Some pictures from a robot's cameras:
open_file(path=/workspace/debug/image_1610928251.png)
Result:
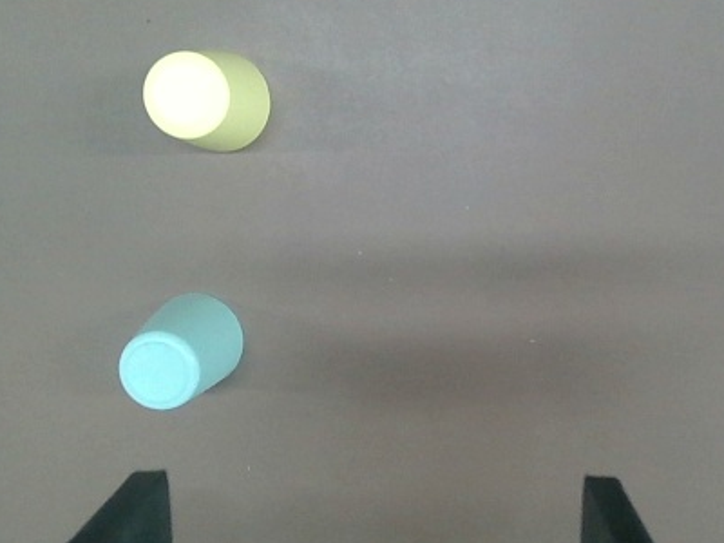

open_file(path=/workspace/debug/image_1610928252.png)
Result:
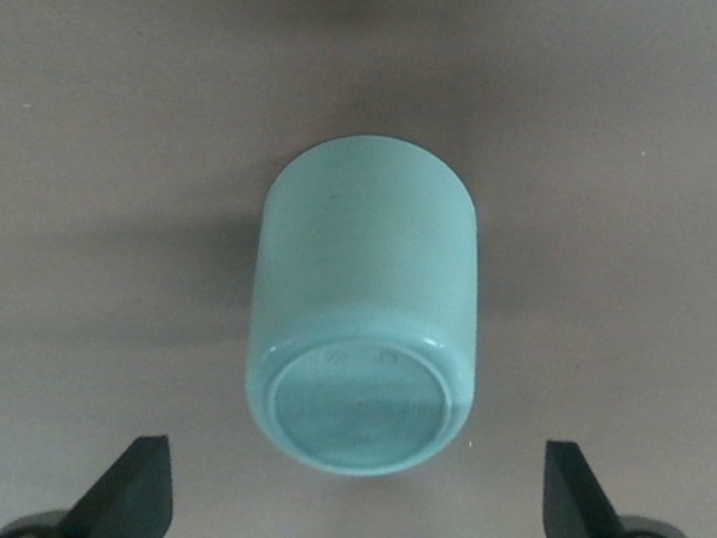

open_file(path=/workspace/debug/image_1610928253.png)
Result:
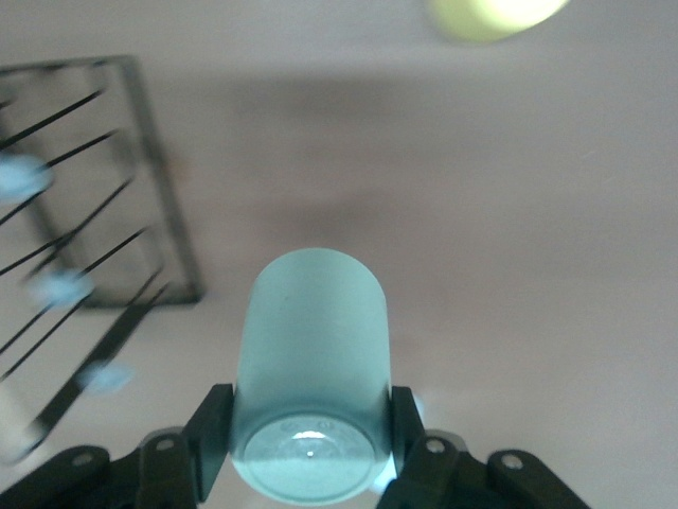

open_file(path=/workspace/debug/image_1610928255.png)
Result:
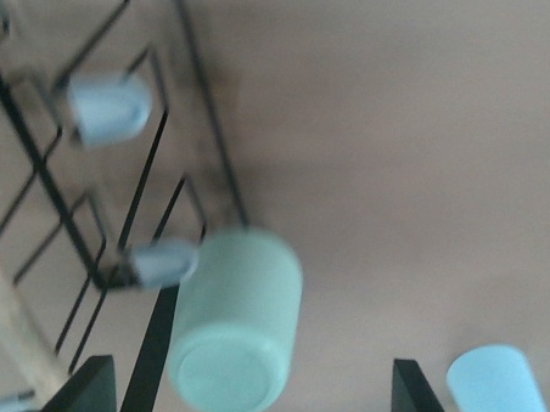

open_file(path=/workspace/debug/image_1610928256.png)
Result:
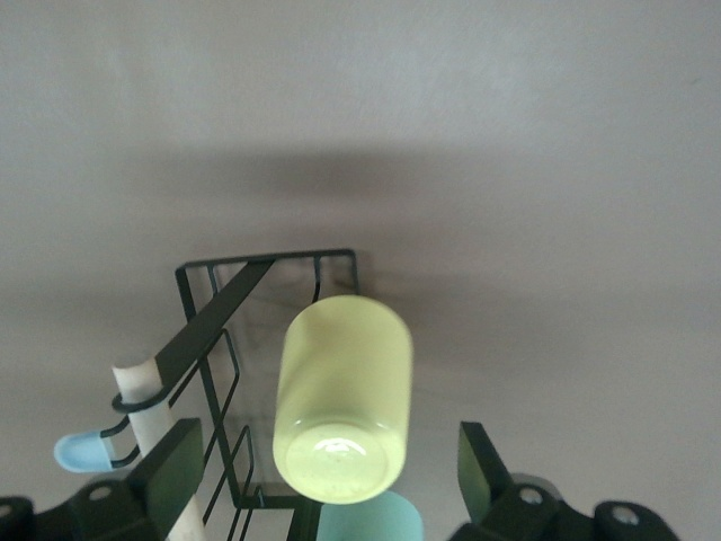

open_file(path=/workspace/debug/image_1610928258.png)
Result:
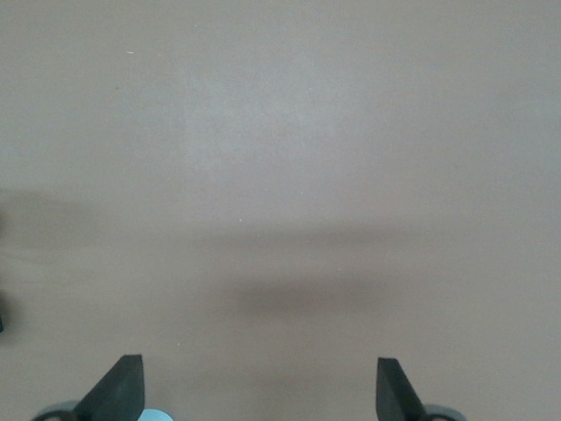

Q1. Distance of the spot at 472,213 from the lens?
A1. 0.548 m

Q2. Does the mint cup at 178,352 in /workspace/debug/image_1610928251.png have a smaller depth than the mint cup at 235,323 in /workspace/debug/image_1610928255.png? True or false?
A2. false

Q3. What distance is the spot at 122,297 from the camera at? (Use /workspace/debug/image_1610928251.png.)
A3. 0.580 m

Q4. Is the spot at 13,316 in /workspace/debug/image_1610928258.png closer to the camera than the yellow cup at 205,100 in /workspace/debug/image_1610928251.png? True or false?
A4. false

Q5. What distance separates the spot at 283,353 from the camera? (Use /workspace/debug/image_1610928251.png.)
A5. 0.576 m

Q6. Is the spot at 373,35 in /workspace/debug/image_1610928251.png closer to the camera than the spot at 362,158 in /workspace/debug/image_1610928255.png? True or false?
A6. false

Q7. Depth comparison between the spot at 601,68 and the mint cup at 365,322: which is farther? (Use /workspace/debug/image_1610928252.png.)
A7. the spot at 601,68

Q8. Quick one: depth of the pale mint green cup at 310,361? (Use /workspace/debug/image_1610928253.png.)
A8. 0.144 m

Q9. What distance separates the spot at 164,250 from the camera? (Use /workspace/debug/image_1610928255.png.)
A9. 0.189 m

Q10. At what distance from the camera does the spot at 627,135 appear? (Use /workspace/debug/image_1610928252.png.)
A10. 0.200 m

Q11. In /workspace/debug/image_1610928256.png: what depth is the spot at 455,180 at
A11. 0.292 m

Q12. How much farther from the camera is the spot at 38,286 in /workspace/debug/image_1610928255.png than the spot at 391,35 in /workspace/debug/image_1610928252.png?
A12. 0.203 m

